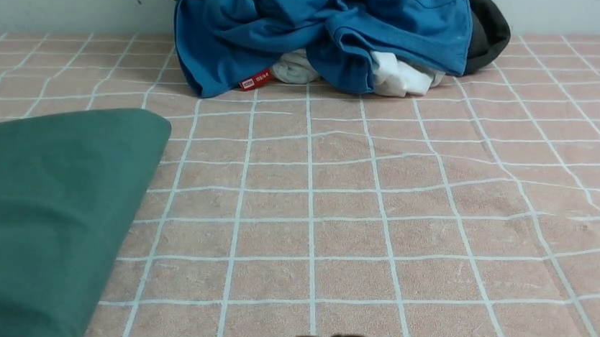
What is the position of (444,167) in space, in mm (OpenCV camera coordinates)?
(107, 0, 481)

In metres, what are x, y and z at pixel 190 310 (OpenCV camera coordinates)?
(-0.059, 0.076, 0.348)

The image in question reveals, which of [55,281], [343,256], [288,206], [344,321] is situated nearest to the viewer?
[55,281]

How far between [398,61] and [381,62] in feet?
0.063

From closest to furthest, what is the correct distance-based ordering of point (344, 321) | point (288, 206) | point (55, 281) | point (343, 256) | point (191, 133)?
point (55, 281) → point (344, 321) → point (343, 256) → point (288, 206) → point (191, 133)

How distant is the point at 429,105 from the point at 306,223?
212 millimetres

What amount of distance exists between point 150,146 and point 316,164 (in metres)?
0.121

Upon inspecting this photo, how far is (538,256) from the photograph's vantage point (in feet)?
1.273

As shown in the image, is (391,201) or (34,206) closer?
(34,206)

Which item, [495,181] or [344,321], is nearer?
[344,321]

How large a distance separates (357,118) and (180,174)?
163 mm

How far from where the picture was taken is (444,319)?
1.114 feet

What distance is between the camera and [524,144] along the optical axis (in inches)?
20.23

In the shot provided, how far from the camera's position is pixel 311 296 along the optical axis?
35.7cm

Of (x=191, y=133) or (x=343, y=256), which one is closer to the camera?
(x=343, y=256)

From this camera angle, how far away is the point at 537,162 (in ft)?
1.601

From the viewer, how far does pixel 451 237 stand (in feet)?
1.329

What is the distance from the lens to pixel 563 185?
1.509 ft

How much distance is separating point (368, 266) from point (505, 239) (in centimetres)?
9.2

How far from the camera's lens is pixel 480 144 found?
51.4cm

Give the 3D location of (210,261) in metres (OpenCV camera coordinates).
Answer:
(-0.053, 0.055, 0.384)

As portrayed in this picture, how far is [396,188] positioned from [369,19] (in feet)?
0.607

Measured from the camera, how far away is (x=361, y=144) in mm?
514
